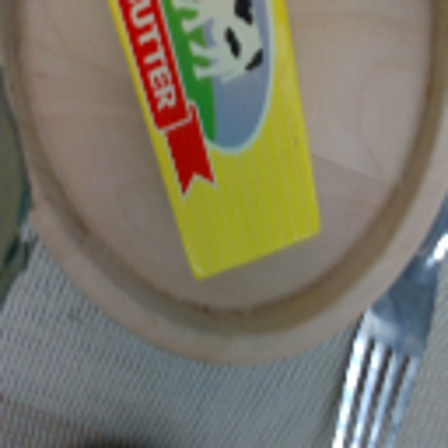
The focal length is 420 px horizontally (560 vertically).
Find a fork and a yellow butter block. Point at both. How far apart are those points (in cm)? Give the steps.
Fork: at (390, 341), depth ≈ 13.4 cm
Yellow butter block: at (215, 82), depth ≈ 8.9 cm
Offset across the image ≈ 7.3 cm
Depth offset = 13.4 - 8.9 = 4.5 cm
Distance = √(offset across the image² + depth offset²) = √(7.3² + 4.5²) = 8.6 cm
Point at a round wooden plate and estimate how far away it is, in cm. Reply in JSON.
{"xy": [372, 75], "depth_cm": 10.9}
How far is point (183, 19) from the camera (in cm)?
8.5
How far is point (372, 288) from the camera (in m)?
0.116
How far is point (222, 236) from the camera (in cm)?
10.1
